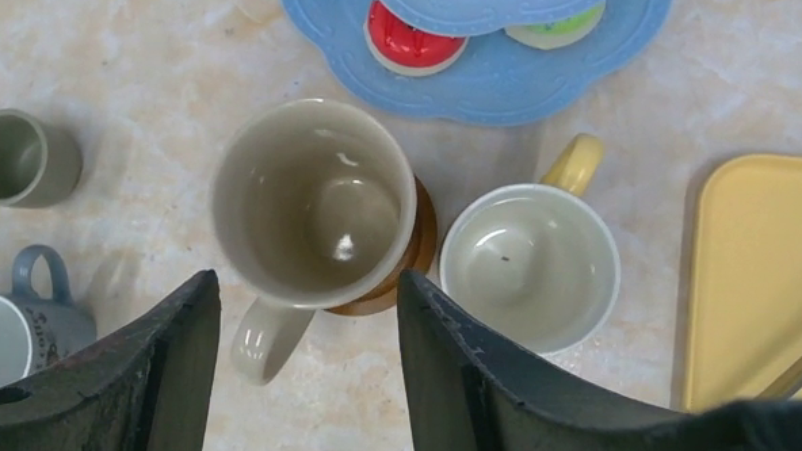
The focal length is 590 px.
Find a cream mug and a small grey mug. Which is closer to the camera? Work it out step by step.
Cream mug: pixel (313, 183), depth ≈ 36.3 cm
Small grey mug: pixel (18, 161), depth ≈ 43.4 cm
Comparison: 36.3 < 43.4
Closer: cream mug
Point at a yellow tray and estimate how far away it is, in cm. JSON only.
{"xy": [795, 229], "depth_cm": 34.9}
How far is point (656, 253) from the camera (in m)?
0.363
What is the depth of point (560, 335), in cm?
28.6
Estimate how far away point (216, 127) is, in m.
0.424
